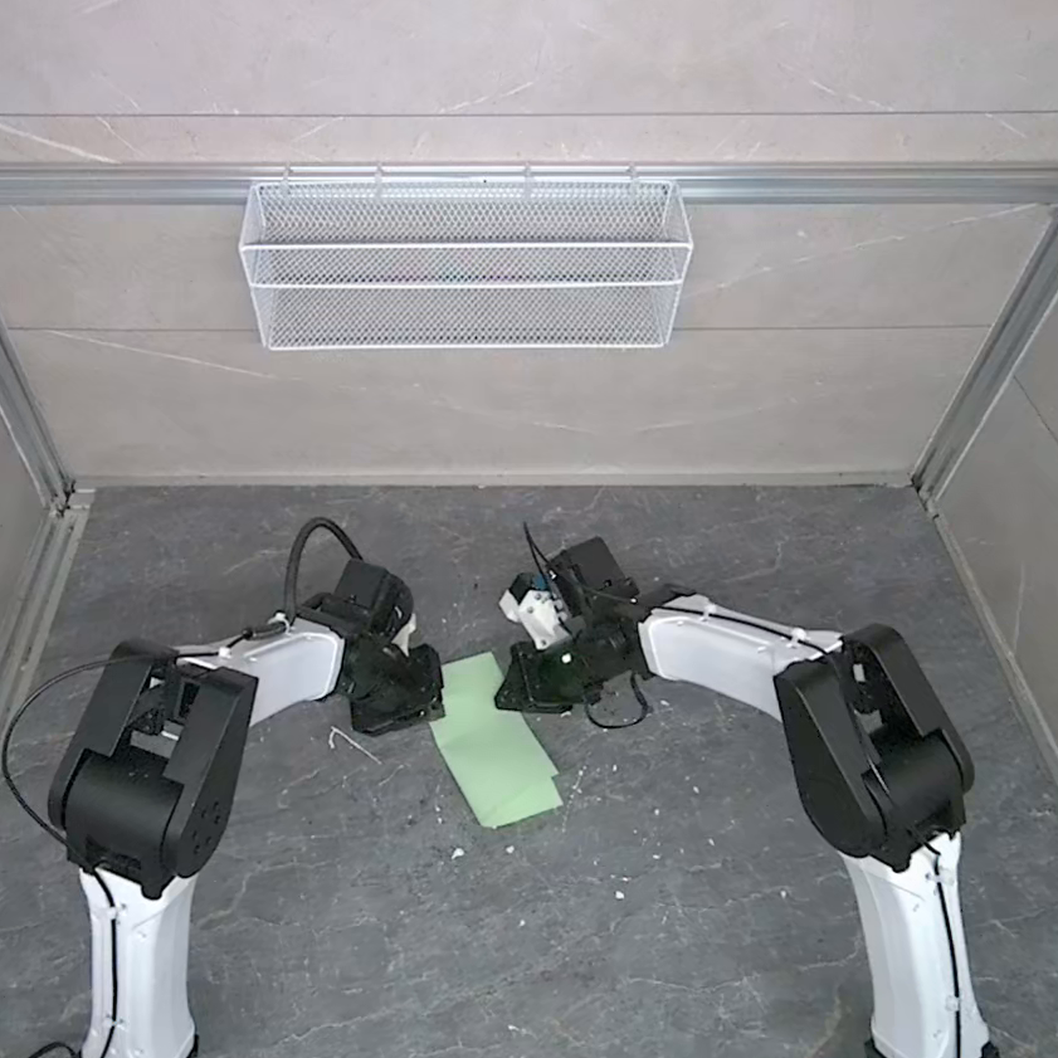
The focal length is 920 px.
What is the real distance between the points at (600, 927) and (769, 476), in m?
0.689
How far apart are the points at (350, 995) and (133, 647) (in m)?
0.426
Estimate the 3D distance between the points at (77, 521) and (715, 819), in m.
0.880
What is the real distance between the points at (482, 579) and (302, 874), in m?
0.414
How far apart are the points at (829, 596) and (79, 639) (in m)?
0.900
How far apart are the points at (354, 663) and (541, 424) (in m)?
0.544
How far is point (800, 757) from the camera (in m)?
0.597
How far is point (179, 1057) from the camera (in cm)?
65.6
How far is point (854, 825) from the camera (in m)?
0.571
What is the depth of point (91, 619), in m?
1.096
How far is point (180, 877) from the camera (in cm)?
54.4
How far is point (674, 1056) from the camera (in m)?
0.795
